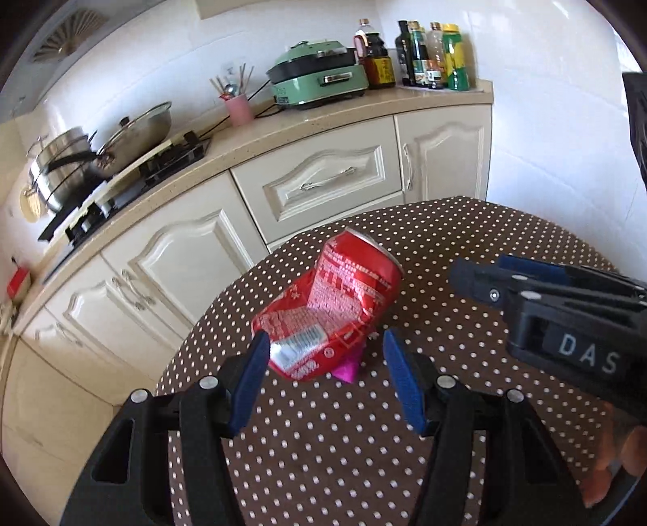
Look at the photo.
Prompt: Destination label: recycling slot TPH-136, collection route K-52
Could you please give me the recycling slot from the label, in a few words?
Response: Slot TPH-136

Prompt: Estimate the distance between the camera and the green cooker near (319, 81). (Unit: millimeters) Roughly is fine.
Response: 506 millimetres

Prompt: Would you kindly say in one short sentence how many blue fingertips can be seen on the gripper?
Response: There are two blue fingertips.

Prompt: I need to know which of the crushed red soda can near (336, 306) and the stove near (149, 170) is farther from the camera.
Response: the stove

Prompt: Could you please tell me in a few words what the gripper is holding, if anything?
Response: Nothing, its jaws appear open

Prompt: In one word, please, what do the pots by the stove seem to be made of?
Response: Metal

